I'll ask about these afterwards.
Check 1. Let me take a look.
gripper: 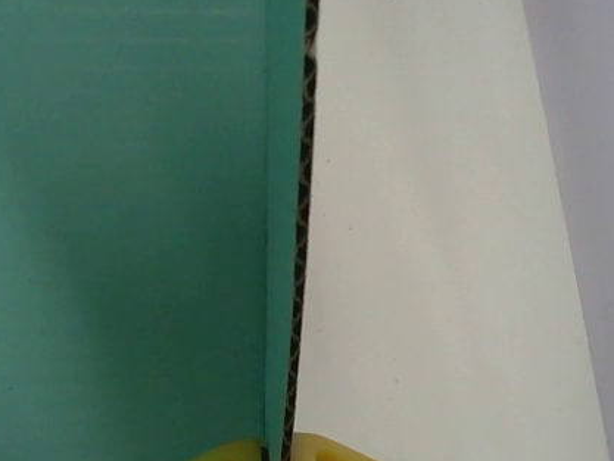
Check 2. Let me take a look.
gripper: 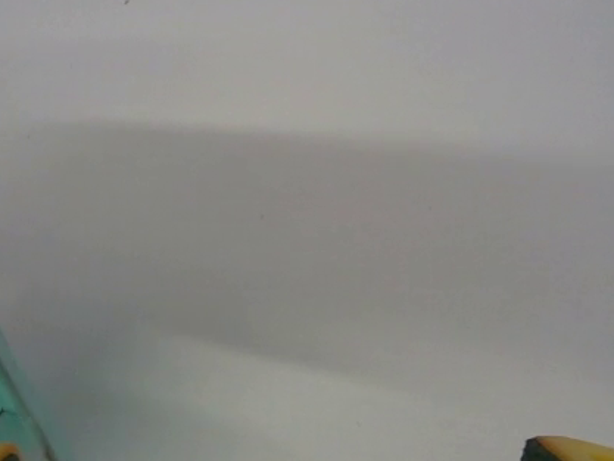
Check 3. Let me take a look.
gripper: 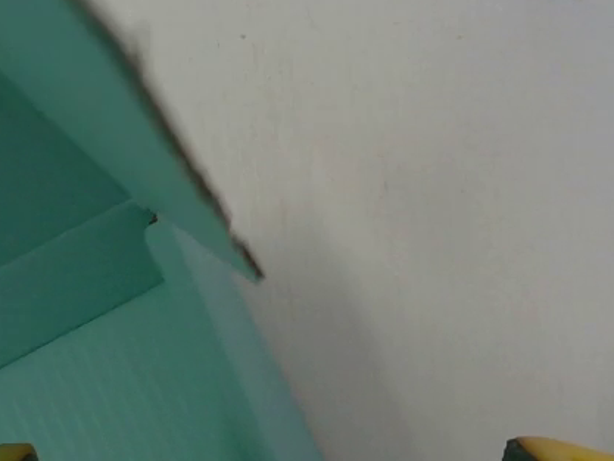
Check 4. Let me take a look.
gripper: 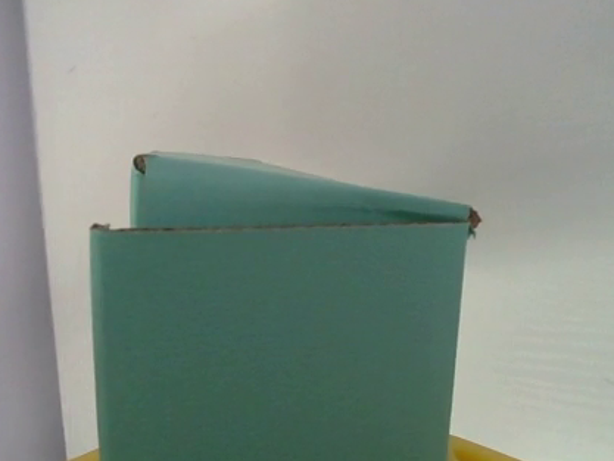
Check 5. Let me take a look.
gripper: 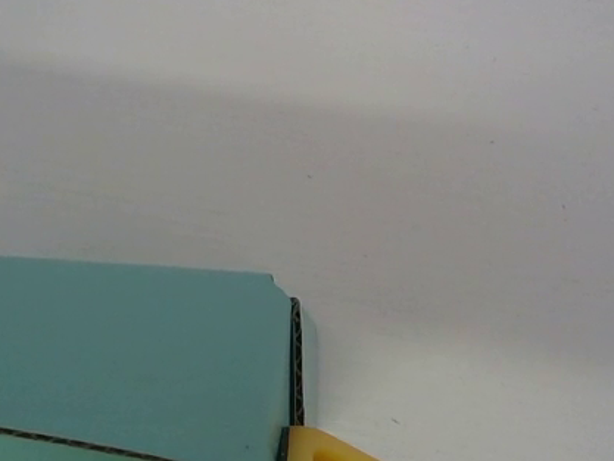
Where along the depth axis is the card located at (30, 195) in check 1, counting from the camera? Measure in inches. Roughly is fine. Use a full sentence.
The image puts the card located at (30, 195) in check 1 at a depth of 6 inches.
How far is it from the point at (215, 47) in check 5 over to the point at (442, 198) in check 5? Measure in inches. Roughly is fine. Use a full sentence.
A string stretched from the point at (215, 47) in check 5 to the point at (442, 198) in check 5 would measure 4 inches.
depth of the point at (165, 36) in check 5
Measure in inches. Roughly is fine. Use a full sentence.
Looking through the camera, the point at (165, 36) in check 5 is about 9 inches away.
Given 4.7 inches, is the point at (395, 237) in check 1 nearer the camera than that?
Nope
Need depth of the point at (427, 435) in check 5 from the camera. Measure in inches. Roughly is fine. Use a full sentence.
From the lens, the point at (427, 435) in check 5 is about 7 inches away.
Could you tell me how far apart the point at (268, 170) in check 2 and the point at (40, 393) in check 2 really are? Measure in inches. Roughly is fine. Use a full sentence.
The point at (268, 170) in check 2 and the point at (40, 393) in check 2 sit about 8 inches from each other.
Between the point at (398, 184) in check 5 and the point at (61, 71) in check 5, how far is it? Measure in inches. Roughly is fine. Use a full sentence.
The direct distance between the point at (61, 71) in check 5 and the point at (398, 184) in check 5 works out to 5 inches.
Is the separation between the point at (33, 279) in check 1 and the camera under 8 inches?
Yep
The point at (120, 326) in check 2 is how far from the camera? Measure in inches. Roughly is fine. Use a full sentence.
Judging by eye, the point at (120, 326) in check 2 is 13 inches from the camera.
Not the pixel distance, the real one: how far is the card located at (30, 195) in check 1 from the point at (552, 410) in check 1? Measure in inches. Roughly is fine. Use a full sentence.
Measured in 3D, the distance from the card located at (30, 195) in check 1 to the point at (552, 410) in check 1 is 15 inches.
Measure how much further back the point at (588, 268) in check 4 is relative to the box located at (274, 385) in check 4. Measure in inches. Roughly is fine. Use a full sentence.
Along the optical axis, the point at (588, 268) in check 4 is offset behind the box located at (274, 385) in check 4 by 6 inches.
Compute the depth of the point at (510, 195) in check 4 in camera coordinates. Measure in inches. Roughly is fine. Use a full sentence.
The point at (510, 195) in check 4 sits 9 inches from the camera.
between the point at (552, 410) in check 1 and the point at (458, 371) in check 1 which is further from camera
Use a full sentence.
Given the point at (552, 410) in check 1 and the point at (458, 371) in check 1, the farther one from the lens is the point at (552, 410) in check 1.
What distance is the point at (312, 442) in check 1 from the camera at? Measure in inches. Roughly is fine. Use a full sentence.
The estimated depth of the point at (312, 442) in check 1 from the camera is 3 inches.
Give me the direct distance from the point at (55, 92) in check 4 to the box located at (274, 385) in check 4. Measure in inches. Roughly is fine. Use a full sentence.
The distance from the point at (55, 92) in check 4 to the box located at (274, 385) in check 4 is 26 inches.
